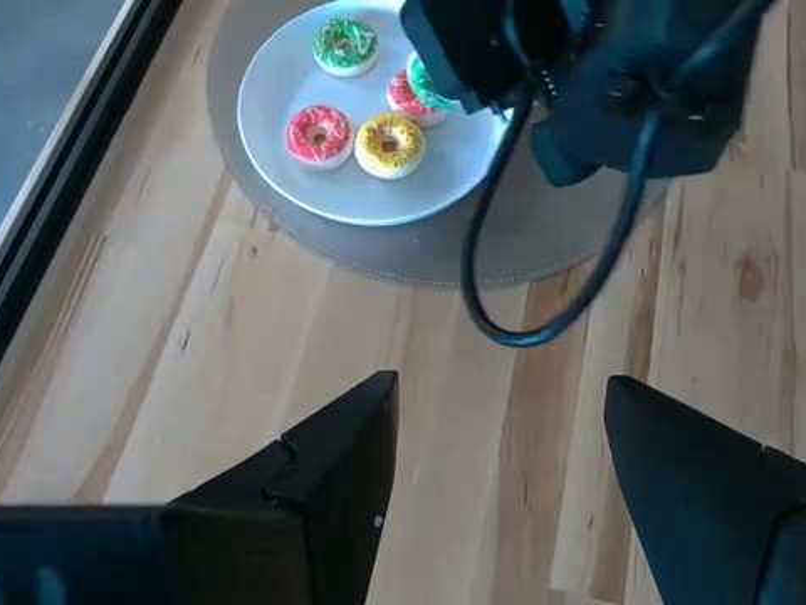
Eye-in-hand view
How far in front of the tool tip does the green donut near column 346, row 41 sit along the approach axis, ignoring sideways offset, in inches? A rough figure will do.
Approximately 15 in

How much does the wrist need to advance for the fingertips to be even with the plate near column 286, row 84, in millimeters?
Approximately 356 mm

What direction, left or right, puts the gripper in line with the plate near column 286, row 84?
Left

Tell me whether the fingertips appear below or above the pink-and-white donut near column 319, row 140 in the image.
Below

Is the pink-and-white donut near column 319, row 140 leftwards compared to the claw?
Yes

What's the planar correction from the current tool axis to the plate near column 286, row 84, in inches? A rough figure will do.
6 in to the left and 3 in up

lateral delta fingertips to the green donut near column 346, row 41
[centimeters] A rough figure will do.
10 cm to the left

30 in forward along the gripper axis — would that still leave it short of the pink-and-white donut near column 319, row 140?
No

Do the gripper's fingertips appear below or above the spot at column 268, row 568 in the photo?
Above

